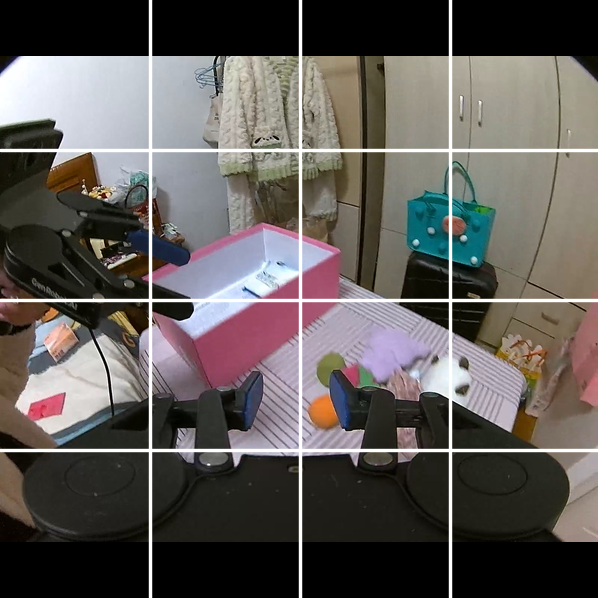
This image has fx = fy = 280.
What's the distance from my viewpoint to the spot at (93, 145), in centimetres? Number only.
93
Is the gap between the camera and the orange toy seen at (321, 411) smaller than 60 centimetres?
yes
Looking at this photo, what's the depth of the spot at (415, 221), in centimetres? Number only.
88
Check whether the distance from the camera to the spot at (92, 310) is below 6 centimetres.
no
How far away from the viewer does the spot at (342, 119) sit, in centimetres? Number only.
107
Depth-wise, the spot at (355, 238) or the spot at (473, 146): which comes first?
spot at (473, 146)
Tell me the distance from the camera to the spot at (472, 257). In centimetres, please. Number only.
81
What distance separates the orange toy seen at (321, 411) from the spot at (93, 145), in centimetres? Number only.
156
